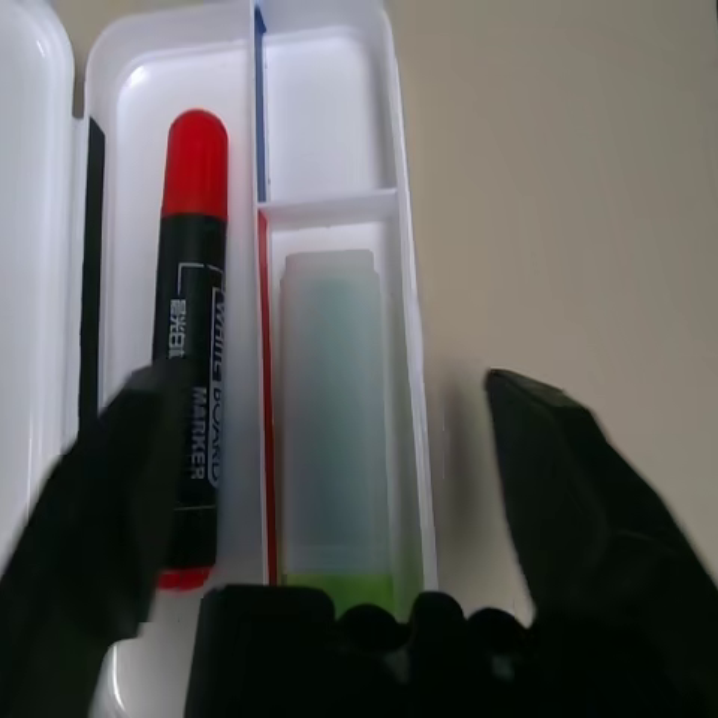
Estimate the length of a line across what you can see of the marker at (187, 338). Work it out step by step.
Actual size: about 12.4 cm
Opposite edges: (182, 588), (193, 111)
Apparent size = sqrt((193 - 182)^2 + (588 - 111)^2) = 477 px
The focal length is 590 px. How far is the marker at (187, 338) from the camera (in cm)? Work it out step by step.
Depth = focal length * actual size / apparent size = 590 * 12.4 / 477 = 15.3 cm
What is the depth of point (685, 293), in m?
0.14
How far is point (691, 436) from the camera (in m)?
0.14
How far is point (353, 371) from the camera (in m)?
0.15
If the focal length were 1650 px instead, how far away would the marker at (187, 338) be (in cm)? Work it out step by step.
Depth = focal length * actual size / apparent size = 1650 * 12.4 / 477 = 42.9 cm
